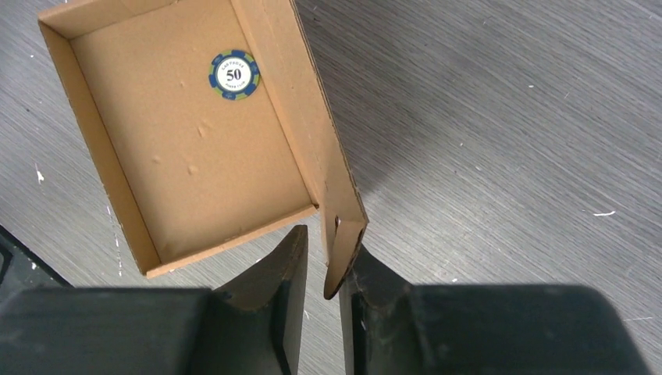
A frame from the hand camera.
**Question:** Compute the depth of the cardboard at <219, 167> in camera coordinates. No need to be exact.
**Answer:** approximately 25 cm

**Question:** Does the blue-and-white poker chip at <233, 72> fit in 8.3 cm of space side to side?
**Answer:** yes

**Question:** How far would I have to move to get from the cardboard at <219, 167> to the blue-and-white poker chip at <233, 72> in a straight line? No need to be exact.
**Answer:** approximately 7 cm

